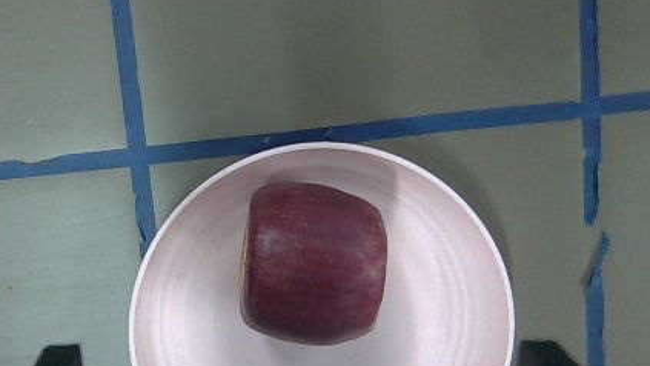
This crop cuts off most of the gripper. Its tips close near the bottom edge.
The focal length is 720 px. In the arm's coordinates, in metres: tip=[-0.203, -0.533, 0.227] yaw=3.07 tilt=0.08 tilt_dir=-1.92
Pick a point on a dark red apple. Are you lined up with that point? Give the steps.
Dark red apple: pixel (317, 237)
Spot straight below the gripper: (273, 228)
Error right in the image ~ 0.018 m
Error up in the image ~ -0.004 m
Image right, in the arm's axes = (cos(yaw), sin(yaw)) = (cos(3.07), sin(3.07)) = (-0.997, 0.072)
Image up, in the arm's axes = (-sin(yaw), cos(yaw)) = (-0.072, -0.997)
Move = error right * image right + error up * image up = 0.018 * (-0.997, 0.072) + (-0.004) * (-0.072, -0.997) = (-0.018, 0.005) m
New position = tip + move = (-0.203, -0.533) + (-0.018, 0.005) = (-0.221, -0.528) m
Length of the move = sqrt((-0.018)**2 + 0.005**2) = 0.019 m
Lined up (within 0.02 m)? 0.019 < 0.02, so yes
